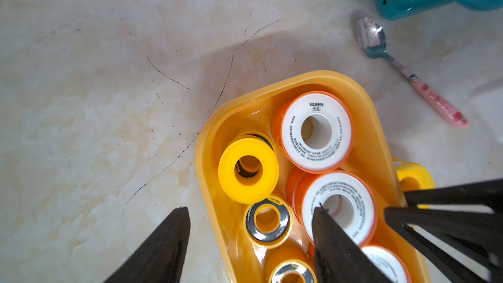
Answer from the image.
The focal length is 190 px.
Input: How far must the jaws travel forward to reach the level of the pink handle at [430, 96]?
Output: Close to 14.5 cm.
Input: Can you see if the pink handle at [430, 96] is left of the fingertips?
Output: no
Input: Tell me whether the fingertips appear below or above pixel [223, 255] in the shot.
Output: In the shot, the fingertips are above pixel [223, 255].
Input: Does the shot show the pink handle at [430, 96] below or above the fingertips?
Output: The pink handle at [430, 96] appears above the fingertips in the shot.
